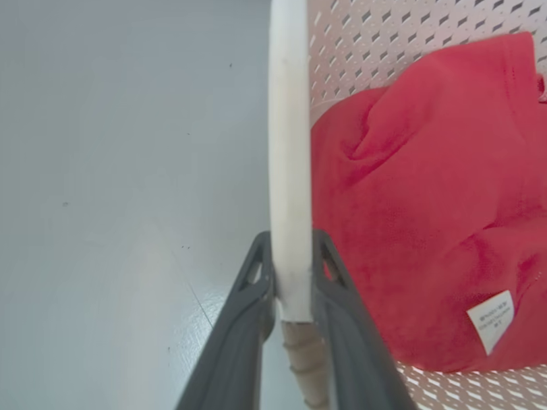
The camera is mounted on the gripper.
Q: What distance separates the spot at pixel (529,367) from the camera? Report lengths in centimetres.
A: 18.2 cm
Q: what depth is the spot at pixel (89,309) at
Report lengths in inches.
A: 9.5 in
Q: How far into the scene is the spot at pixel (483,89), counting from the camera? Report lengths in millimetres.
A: 190 mm
